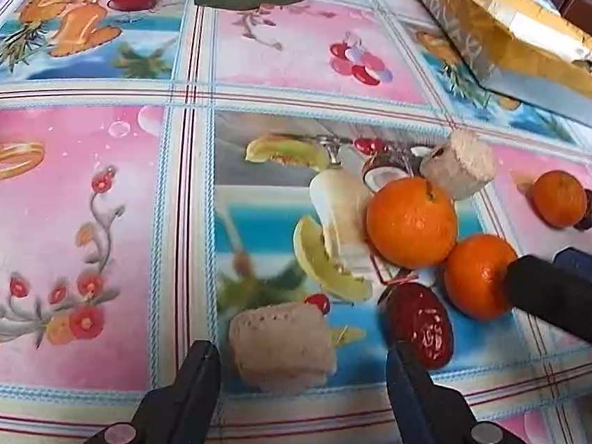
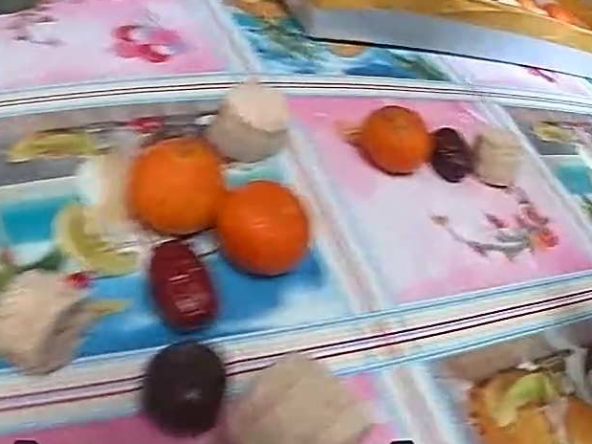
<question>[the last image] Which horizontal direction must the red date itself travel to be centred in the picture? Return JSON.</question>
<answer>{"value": "right"}</answer>
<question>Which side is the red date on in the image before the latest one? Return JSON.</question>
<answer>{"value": "right"}</answer>
